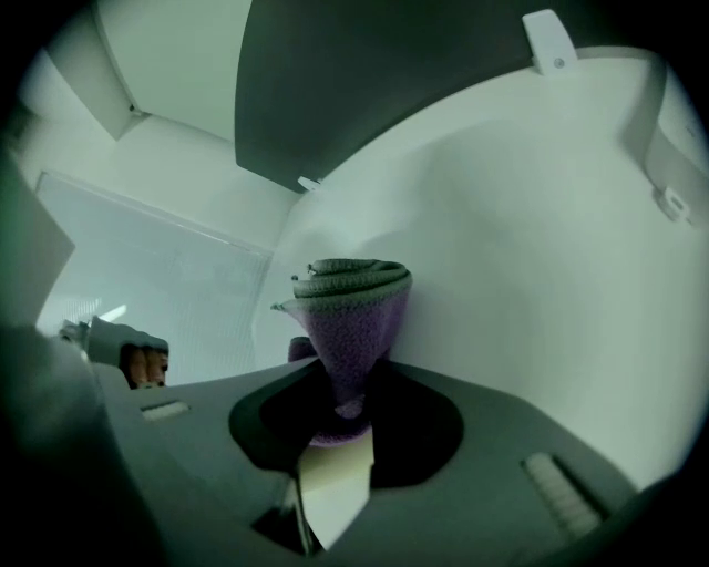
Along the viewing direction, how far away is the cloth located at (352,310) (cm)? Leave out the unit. 7.5
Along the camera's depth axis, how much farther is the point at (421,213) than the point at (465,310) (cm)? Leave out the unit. 4.6
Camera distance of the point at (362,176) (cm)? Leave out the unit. 24.3
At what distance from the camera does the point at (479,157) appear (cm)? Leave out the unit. 9.8
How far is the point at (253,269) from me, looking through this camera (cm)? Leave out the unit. 74.6
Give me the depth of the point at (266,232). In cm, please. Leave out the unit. 71.4
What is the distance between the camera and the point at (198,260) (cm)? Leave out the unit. 60.1
